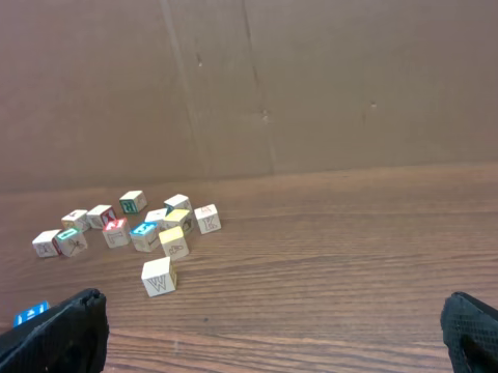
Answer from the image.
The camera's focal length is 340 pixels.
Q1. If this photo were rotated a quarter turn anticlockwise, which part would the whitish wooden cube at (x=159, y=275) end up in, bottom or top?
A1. Bottom

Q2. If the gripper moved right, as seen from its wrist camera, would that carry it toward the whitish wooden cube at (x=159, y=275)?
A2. No

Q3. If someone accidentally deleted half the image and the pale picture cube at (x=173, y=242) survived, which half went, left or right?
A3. Right

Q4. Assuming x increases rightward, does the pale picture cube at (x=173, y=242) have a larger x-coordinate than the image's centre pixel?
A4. No

